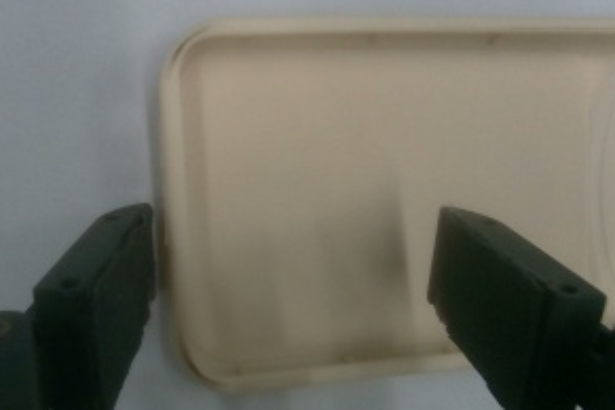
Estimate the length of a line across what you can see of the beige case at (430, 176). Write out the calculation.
Actual span ≈ 8.9 cm
Opposite edges: (430, 20), (430, 368)
Span in pixels = 368 − 20 = 348 px
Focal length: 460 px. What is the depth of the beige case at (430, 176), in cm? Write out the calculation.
Depth = focal length × actual span / span in pixels = 460 × 8.9 / 348 = 11.8 cm
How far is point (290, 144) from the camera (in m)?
0.112
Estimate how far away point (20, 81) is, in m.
0.104
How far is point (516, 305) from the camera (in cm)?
6.9
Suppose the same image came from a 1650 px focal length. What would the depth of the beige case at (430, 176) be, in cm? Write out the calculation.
Depth = focal length × actual span / span in pixels = 1650 × 8.9 / 348 = 42.2 cm
